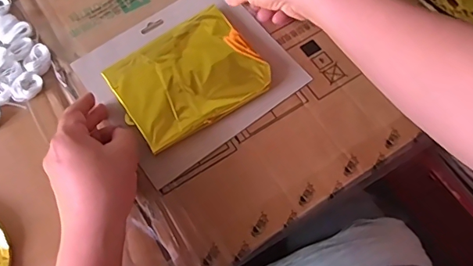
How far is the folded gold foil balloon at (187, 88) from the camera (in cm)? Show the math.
Endpoints: (125, 115), (248, 42)
Physical size ≈ 14.4 cm
Size in pixels = √((248 − 125)² + (115 − 42)²) = 143 px
Focal length ≈ 450 px
Distance = focal length × physical size / size in pixels = 450 × 14.4 / 143 = 45.3 cm
